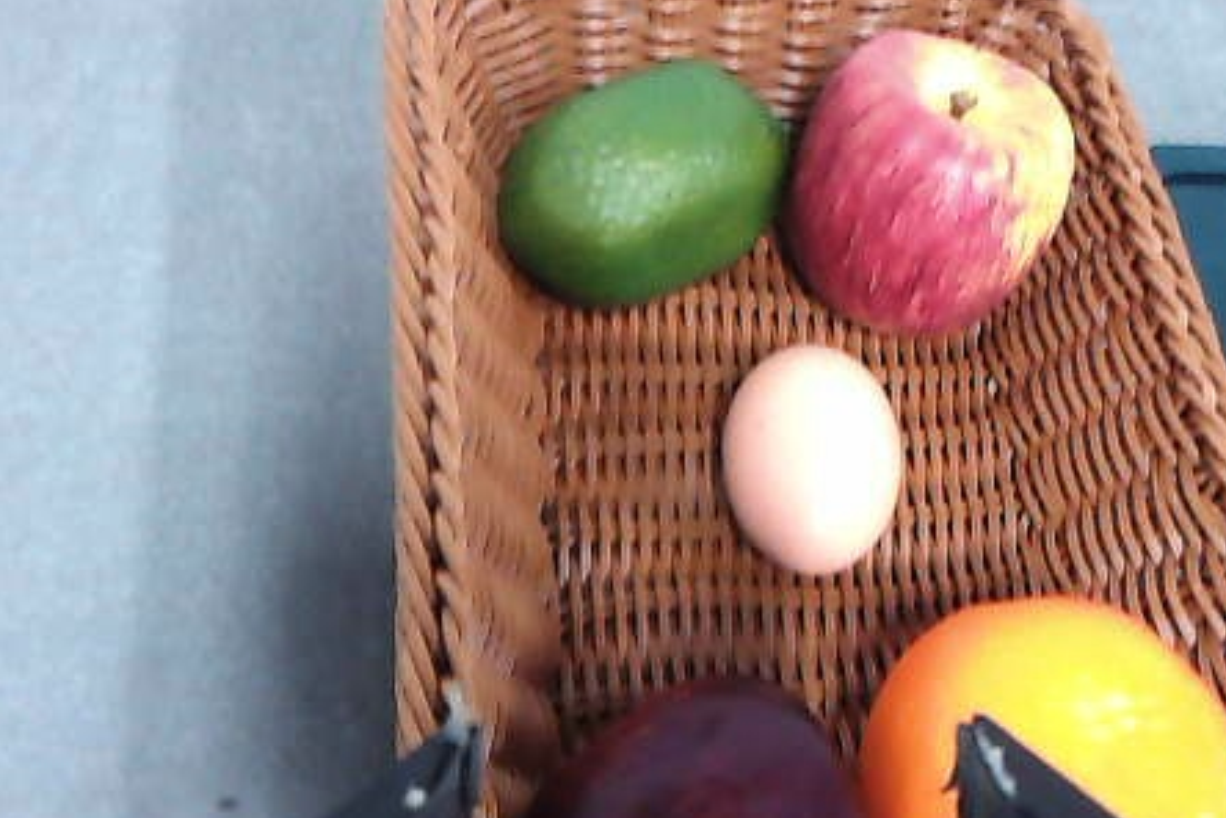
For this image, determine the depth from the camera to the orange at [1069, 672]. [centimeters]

~25.3 cm

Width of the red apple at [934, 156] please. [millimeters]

~67 mm

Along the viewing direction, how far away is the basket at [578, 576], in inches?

~12.0 in

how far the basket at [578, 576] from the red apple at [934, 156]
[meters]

~0.132 m

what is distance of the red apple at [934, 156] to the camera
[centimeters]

~29.9 cm

